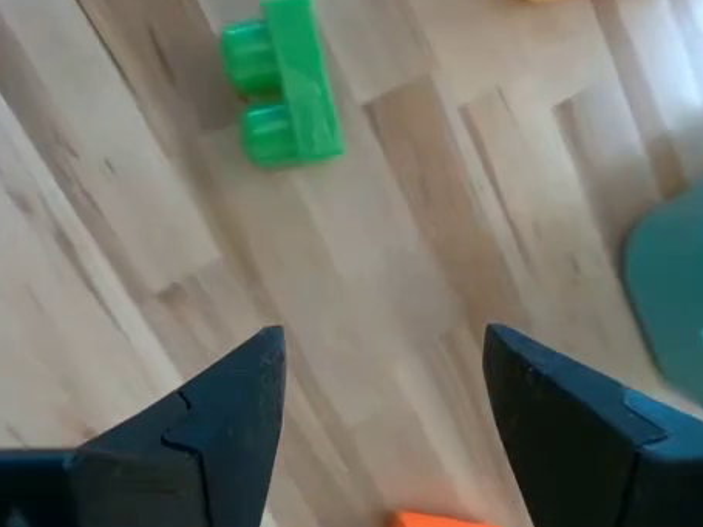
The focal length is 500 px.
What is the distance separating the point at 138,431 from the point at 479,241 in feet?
0.712

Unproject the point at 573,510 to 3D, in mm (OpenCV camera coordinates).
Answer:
(32, 36, 73)

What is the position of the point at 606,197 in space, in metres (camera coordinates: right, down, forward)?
(0.137, -0.036, 0.272)

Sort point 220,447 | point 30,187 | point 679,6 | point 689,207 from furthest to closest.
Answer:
point 679,6, point 689,207, point 30,187, point 220,447

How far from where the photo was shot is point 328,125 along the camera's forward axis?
0.654ft

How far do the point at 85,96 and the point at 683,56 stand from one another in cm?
30.3

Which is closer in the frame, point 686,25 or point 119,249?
point 119,249

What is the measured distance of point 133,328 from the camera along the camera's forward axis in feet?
0.720

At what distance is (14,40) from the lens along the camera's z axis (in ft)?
0.643

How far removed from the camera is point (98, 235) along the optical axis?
0.212 m

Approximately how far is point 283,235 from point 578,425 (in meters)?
0.176

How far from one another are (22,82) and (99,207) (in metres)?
0.057

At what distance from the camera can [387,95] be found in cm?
23.6

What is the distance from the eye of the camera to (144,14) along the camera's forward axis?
207mm

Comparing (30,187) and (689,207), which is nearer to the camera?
(30,187)

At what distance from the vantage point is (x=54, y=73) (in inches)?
7.91

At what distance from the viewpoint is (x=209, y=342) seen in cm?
22.8

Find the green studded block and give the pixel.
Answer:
[283, 79]
